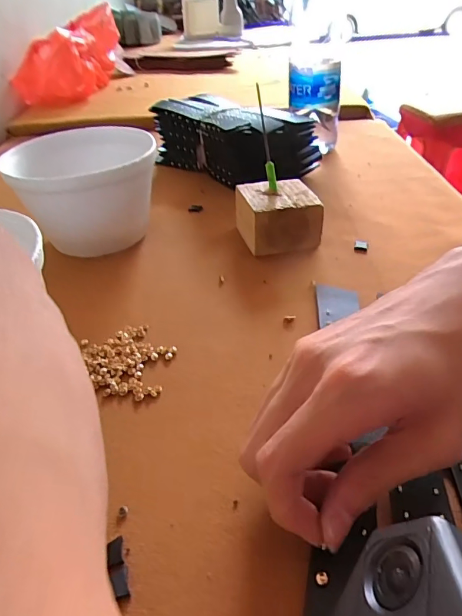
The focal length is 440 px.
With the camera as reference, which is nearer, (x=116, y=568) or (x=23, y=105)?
(x=116, y=568)

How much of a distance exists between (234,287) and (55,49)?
0.78m

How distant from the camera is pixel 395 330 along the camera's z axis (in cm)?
17.2

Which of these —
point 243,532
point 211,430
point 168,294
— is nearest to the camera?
point 243,532

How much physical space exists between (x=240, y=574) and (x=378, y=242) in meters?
0.29

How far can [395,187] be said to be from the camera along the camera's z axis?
48.5 centimetres

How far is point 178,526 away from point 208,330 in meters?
0.14

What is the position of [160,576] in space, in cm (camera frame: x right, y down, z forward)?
(-2.8, 10.8, 17.8)

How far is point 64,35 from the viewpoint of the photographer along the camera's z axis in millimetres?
831

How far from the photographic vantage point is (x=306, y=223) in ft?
1.22

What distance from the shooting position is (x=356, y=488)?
17.6 centimetres

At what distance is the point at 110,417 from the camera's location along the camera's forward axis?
24.6 cm

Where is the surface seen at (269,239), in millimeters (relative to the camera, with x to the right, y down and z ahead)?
(32, -58, 370)

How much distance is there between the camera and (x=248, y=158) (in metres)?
0.47

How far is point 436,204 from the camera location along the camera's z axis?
44.8 centimetres

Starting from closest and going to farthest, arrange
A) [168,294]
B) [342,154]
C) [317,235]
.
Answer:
[168,294]
[317,235]
[342,154]

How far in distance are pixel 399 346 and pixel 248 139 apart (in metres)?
0.36

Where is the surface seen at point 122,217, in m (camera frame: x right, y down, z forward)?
(-0.092, -0.077, 0.372)

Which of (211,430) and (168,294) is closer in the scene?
(211,430)

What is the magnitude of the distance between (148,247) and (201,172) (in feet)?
0.63

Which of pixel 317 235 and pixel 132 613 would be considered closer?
pixel 132 613

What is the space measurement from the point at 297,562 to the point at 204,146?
18.26 inches

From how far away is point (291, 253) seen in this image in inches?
15.00
